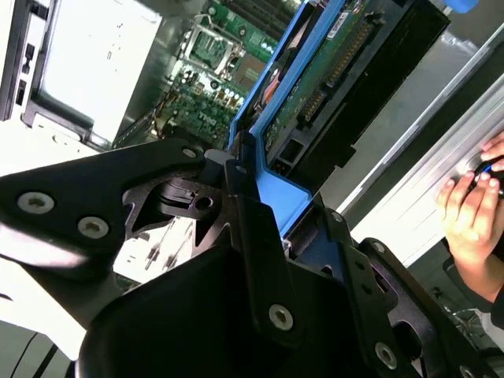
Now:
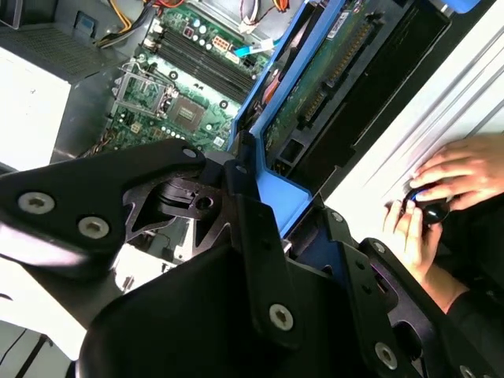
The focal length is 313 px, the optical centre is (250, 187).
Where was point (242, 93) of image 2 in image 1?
hidden
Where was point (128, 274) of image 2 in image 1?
[173, 253]
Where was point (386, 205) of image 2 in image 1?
[451, 180]
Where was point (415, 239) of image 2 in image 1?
[487, 213]
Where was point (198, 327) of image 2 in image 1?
on the gripper
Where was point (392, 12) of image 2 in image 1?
moved
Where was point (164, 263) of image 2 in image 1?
hidden
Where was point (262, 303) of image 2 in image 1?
on the gripper
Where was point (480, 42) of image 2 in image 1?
out of view
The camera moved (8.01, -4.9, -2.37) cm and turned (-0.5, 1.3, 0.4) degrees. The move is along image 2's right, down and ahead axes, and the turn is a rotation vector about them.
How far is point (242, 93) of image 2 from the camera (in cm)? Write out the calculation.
Match in image 1: hidden, so can't triangulate
Depth by eye ≈ 41.0 cm
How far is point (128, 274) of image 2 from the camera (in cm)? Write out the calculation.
Match in image 1: (173, 253)
Lens distortion: small
Corrected for the turn = (173, 253) rotated by (0.5, -1.3, -0.4) degrees = (166, 251)
Disparity in x = 166 − 128 = 38 px
Pixels from centre = 166 − 250 = -84 px
Depth = (focal length × move right − pixels from centre × move ahead) ÷ disparity = (313 × 8.01 − (-84) × (-2.37)) ÷ 38 = (2507.13 − 199.08) ÷ 38 = 2308.05 ÷ 38 = 60.7 cm
